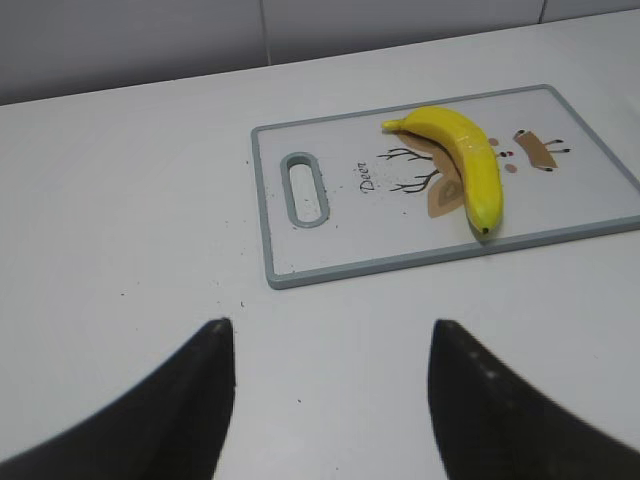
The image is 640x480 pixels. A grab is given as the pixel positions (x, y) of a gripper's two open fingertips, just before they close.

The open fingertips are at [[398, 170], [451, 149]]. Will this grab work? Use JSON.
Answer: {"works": false, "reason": "finger_hits_object"}

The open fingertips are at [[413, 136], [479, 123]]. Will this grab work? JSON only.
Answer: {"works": false, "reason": "off_balance"}

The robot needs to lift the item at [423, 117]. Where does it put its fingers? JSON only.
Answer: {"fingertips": [[434, 179], [499, 153]]}

